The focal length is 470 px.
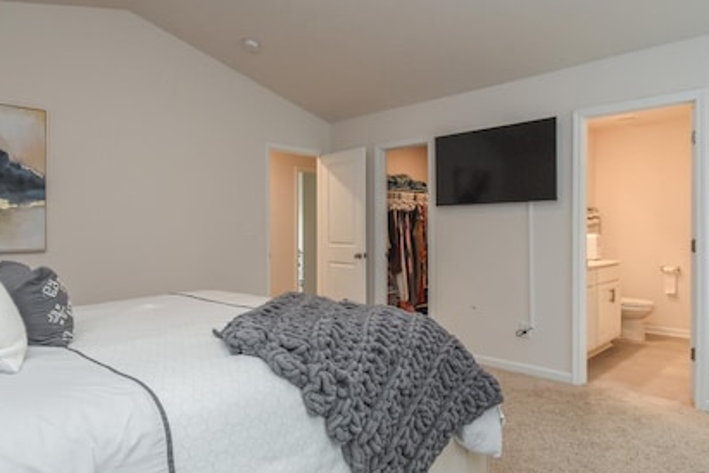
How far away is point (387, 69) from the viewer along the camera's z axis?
3.76 meters

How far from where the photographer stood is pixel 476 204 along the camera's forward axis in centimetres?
386

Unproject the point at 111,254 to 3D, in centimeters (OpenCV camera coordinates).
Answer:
(-178, 13, 343)

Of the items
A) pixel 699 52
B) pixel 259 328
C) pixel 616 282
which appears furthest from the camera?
pixel 616 282

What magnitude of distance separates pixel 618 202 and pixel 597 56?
8.04 ft

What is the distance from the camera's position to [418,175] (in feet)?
18.9

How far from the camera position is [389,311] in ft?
5.34

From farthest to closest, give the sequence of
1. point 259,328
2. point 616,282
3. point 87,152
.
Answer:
point 616,282, point 87,152, point 259,328

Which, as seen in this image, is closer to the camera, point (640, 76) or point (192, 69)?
point (640, 76)

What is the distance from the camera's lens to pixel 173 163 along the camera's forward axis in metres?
3.77

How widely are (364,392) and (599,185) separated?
4879 mm

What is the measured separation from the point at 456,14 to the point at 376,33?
1.91ft

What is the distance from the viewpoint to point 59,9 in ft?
10.5

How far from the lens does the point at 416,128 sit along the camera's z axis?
168 inches

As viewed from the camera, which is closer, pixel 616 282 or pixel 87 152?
pixel 87 152

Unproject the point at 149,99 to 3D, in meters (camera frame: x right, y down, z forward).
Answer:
(-1.59, -1.07, 3.64)

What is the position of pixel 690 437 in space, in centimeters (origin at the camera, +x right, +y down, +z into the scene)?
(174, 104, 250)

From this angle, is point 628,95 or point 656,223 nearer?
point 628,95

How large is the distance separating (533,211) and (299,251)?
124 inches

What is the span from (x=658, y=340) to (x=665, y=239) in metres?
1.02

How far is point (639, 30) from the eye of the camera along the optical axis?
286 cm

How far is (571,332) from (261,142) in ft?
9.89

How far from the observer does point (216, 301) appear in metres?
2.35
